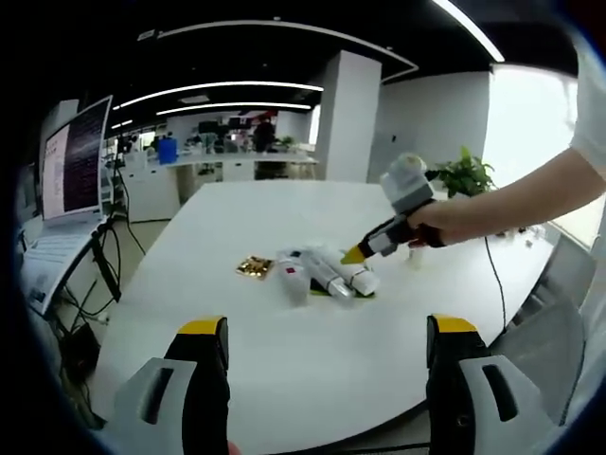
The point at 442,156 has a depth from the camera of 220 cm.
From the lens, the point at 424,216 is about 25 cm away.
The point at 314,105 appears at a camera distance of 490 cm.
